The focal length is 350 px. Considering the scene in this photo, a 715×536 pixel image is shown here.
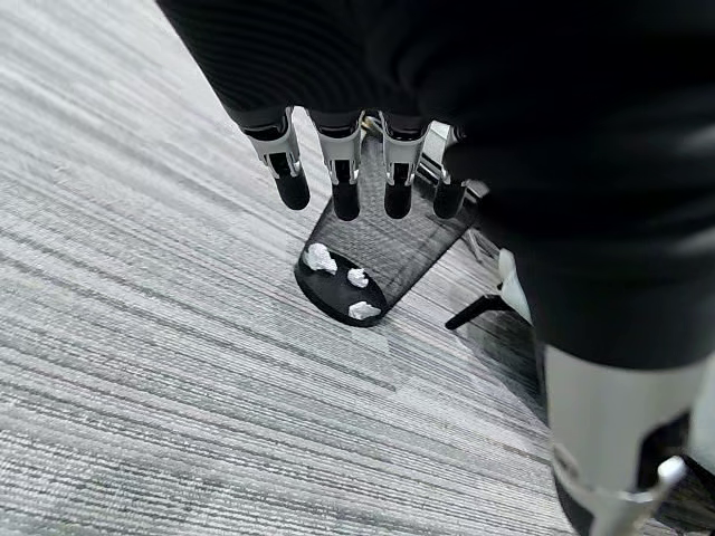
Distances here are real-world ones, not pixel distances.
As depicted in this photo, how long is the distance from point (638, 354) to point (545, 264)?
0.083 ft

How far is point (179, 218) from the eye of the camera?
0.46 metres

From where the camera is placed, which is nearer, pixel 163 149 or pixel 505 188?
pixel 505 188

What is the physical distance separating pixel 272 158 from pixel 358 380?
34.3 centimetres

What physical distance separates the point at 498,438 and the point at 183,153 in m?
0.69

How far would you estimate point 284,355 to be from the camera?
0.39 m

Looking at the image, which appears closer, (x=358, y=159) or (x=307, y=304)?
(x=358, y=159)

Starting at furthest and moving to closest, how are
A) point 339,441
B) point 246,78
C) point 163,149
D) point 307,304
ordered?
point 163,149
point 307,304
point 339,441
point 246,78

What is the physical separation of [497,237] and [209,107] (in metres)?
0.96

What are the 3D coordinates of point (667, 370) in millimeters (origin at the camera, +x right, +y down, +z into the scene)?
(61, 17, 70)

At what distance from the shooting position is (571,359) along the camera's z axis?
7.5 cm

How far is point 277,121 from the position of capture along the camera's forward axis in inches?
4.63

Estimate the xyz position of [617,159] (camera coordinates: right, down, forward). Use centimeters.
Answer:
(3.7, -1.9, 5.2)

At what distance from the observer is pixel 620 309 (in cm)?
6.4

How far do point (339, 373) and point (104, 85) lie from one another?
64.9 cm

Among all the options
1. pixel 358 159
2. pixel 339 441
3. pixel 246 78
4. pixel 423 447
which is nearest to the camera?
pixel 246 78

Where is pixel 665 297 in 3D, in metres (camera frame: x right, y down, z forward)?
(0.053, 0.002, 0.062)

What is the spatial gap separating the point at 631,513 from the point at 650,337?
61 mm

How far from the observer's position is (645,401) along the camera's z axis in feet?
0.24

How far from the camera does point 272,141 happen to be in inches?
5.17

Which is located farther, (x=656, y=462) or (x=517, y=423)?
(x=517, y=423)

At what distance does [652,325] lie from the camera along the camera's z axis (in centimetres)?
6.5

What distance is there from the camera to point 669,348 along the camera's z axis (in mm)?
68
